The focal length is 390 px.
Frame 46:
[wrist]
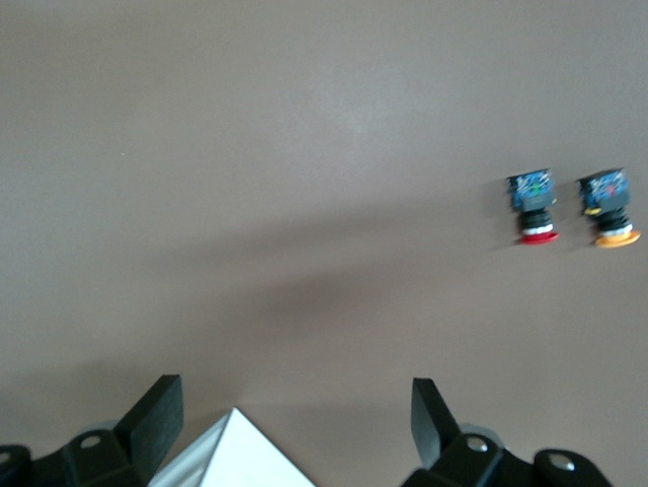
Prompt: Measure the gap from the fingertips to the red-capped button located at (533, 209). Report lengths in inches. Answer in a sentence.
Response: Measured at the fingertips, my distance to the red-capped button located at (533, 209) is 14.0 inches.

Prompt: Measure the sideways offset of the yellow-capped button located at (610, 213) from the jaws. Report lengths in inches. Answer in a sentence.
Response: The lateral shift required before the jaws line up with the yellow-capped button located at (610, 213) is 12.6 inches to the right.

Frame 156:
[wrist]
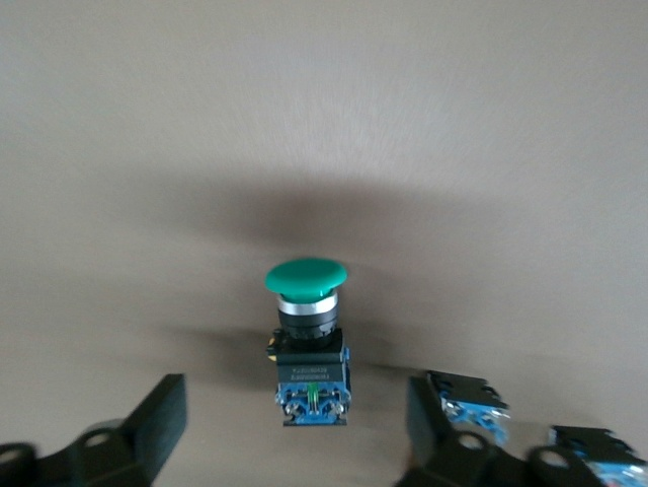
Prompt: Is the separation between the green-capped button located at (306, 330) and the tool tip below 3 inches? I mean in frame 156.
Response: yep

